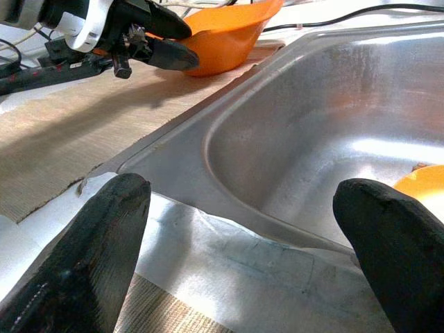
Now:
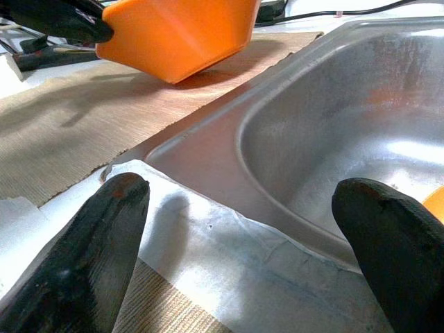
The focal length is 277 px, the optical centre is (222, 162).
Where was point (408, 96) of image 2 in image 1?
[366, 98]
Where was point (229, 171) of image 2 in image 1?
[196, 176]
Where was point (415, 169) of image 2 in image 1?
[380, 164]
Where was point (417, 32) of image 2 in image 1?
[367, 41]
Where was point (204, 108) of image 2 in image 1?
[174, 120]
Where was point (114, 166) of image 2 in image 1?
[89, 180]
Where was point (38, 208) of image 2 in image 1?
[17, 224]
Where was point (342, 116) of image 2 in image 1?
[308, 120]
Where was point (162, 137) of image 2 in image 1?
[134, 149]
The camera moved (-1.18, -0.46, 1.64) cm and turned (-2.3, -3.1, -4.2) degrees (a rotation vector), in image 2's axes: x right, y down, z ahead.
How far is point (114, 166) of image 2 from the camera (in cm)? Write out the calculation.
Match in image 1: (89, 180)
Lens distortion: small
With the camera's turn undone = (89, 180) rotated by (2.3, 3.1, 4.2) degrees = (107, 160)
Disparity in x = 107 − 114 = -7 px, too small to triangulate
Depth ≈ 16.9 cm
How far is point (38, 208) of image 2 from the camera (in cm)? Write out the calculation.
Match in image 1: (17, 224)
Lens distortion: small
With the camera's turn undone = (17, 224) rotated by (2.3, 3.1, 4.2) degrees = (37, 196)
Disparity in y = 196 − 208 = -12 px
Pixels from centre = 196 − 162 = 34 px
Depth = (focal length × move down − pixels from centre × move ahead) ÷ disparity = (277 × (-0.46) − 34 × 1.64) ÷ (-12) = (-127.42 − 55.76) ÷ (-12) = -183.18 ÷ (-12) = 15.3 cm
